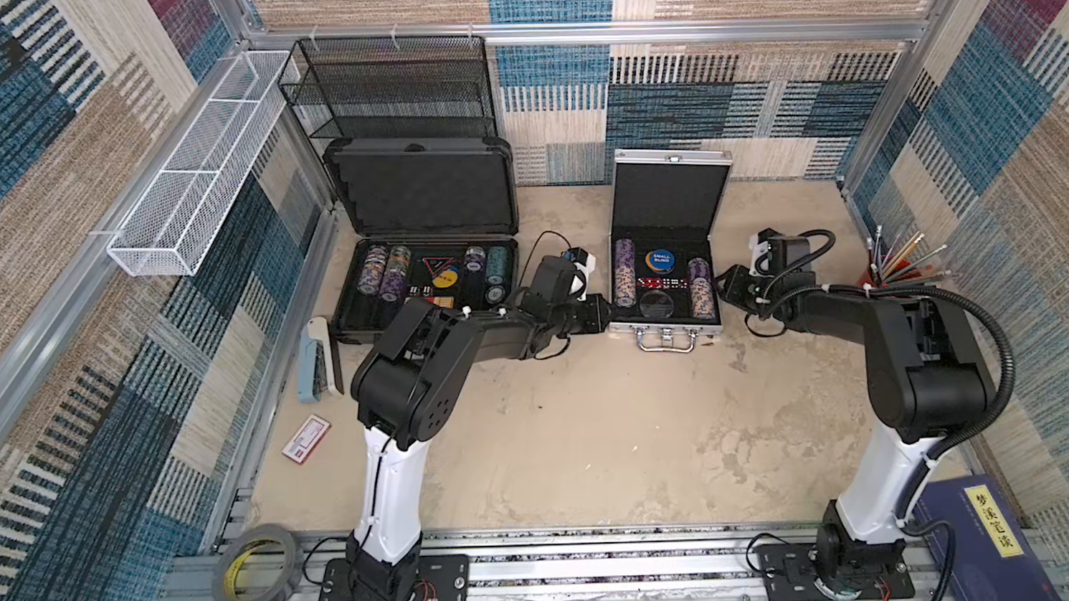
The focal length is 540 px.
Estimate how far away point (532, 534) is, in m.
0.82
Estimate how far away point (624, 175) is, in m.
0.96
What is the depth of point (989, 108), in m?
0.85
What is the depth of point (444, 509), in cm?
81.7
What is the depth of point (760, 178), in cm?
126.6
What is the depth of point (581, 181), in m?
1.26
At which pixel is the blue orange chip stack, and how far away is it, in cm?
(368, 282), 102.2 cm
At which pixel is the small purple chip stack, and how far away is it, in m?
(474, 259), 1.058 m
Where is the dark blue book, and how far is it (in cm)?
(1002, 579), 74.1 cm
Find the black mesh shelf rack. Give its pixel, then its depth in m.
(360, 87), 1.055 m
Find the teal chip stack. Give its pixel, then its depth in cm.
(498, 257), 105.9 cm
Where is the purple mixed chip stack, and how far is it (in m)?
(392, 283), 1.021 m
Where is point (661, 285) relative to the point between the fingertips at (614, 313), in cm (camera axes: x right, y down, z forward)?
9.5, -4.9, 4.8
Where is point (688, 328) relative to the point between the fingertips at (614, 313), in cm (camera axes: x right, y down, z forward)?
13.1, 2.4, -2.2
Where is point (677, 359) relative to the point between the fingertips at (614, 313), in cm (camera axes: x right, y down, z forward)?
11.0, 7.8, -2.6
